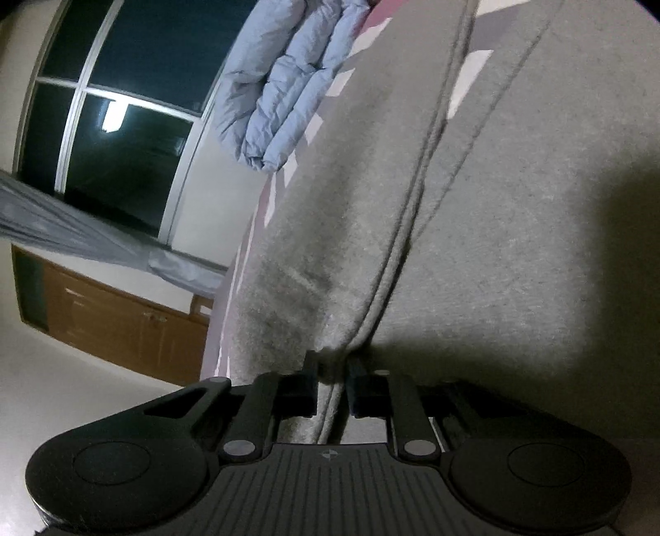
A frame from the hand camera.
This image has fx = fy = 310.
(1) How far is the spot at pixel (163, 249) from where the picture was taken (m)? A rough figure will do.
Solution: 1.70
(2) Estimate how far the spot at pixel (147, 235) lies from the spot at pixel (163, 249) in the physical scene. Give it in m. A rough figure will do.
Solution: 0.19
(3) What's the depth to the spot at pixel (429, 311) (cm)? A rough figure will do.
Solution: 13
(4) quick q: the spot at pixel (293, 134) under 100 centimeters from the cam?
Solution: Yep.
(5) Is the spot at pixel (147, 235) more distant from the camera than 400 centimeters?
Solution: Nope.
